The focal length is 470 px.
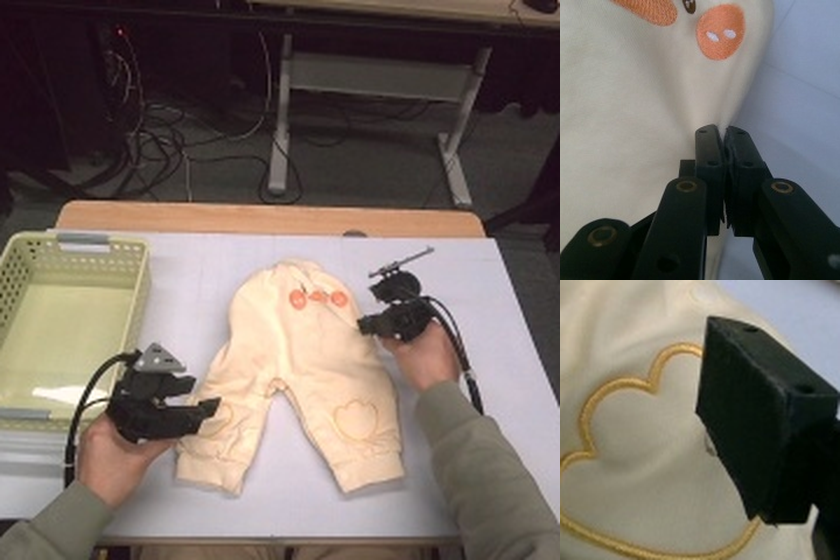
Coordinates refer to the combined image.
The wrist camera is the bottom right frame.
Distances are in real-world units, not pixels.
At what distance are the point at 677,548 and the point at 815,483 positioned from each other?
0.179 ft

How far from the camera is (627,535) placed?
0.430 ft

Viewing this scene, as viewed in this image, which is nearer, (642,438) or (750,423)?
(750,423)

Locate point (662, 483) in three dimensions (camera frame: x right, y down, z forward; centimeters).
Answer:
(-1.2, 1.9, 14.2)

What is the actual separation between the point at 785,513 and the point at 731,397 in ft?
0.085

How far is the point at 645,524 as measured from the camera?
135 mm

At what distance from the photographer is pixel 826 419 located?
8.8 cm

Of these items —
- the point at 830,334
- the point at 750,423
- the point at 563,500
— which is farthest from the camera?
the point at 830,334

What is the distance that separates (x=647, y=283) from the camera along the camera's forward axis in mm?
163

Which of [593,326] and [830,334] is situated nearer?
[593,326]

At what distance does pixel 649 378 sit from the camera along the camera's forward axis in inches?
6.04

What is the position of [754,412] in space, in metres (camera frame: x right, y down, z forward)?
(0.010, -0.002, 0.096)

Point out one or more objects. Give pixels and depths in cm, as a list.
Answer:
- leg (608, 287): 15.5 cm

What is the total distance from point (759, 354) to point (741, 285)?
11.2cm

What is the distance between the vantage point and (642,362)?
0.155 m

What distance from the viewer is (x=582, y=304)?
14.9 centimetres

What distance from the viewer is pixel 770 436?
0.300 ft
